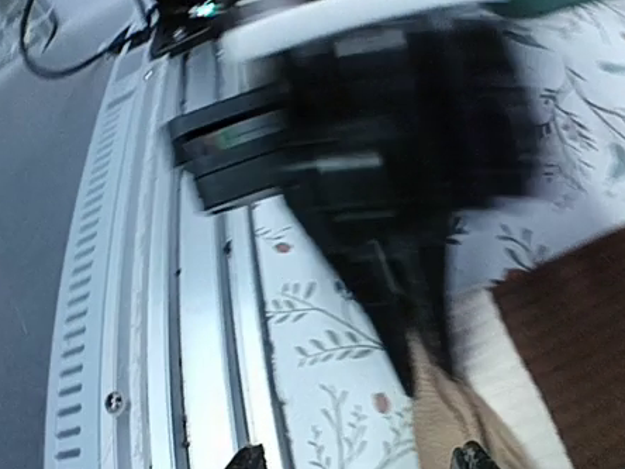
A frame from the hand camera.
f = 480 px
Is pixel (379, 171) nearer the camera than pixel (192, 54) is? Answer yes or no.
Yes.
Estimate the camera's range to pixel (624, 292). Use millimeters.
149 millimetres.
Let me check the distance from pixel (180, 188) to pixel (548, 282). Use millimeters.
203 millimetres.
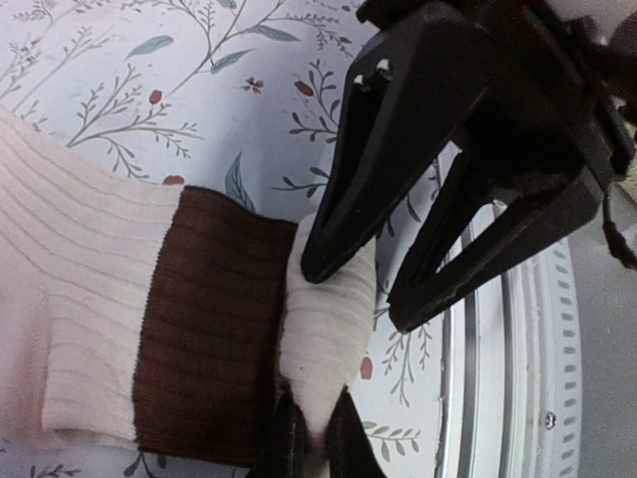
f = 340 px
Is pixel (465, 440) nearer the camera than pixel (530, 202) is? Answer yes or no.
No.
Estimate the camera's range to pixel (361, 71). Use millimeters.
104 millimetres.
Let me check the distance from pixel (530, 202) to pixel (332, 436). Use millimeters.
84 millimetres.
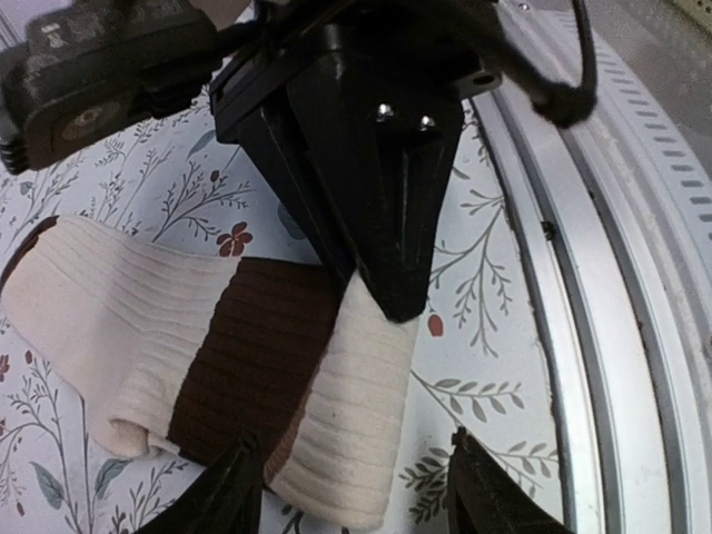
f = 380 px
Estimate the camera's range to pixel (623, 416). Use millimeters.
102 millimetres.
Let me check the distance from pixel (160, 412) to pixel (636, 243). Use millimeters.
195 millimetres.
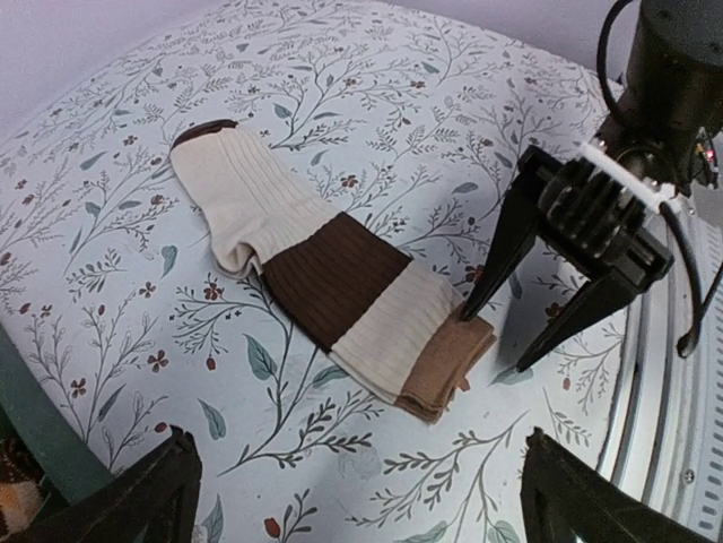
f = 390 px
Estimate the camera's range to pixel (539, 128). Use millimeters.
360 millimetres.
Let me check the distance from pixel (137, 146) to pixel (211, 304). Use millimeters.
211 millimetres.
